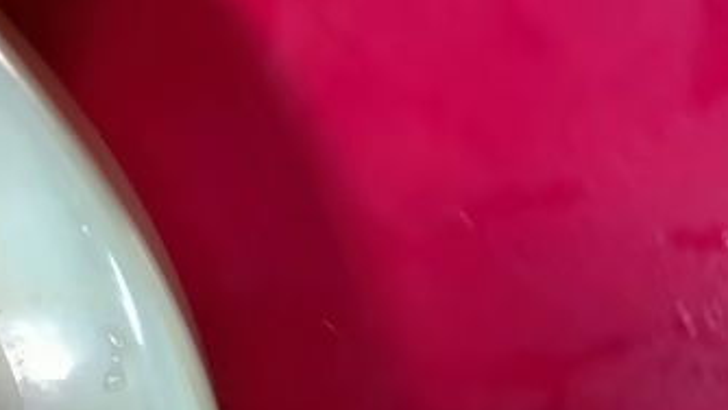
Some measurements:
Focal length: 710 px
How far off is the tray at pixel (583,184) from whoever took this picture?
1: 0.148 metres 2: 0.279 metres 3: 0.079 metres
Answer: 3
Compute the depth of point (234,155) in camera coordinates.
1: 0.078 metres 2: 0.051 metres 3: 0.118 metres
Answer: 1
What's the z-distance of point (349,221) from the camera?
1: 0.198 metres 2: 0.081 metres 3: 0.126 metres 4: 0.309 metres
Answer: 2
